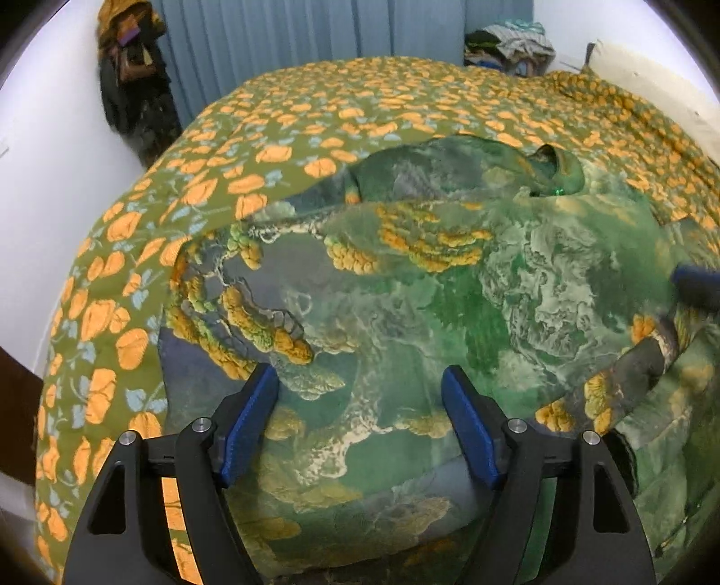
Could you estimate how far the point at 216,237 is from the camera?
141 mm
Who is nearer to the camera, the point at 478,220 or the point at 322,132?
the point at 478,220
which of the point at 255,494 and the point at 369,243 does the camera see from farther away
the point at 369,243
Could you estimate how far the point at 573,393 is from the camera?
101 mm
